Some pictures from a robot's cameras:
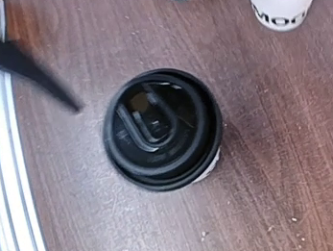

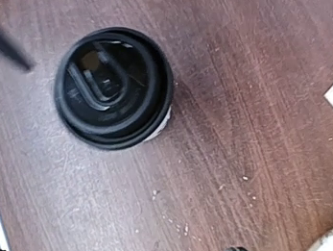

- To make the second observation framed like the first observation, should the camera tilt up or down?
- up
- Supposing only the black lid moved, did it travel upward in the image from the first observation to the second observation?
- yes
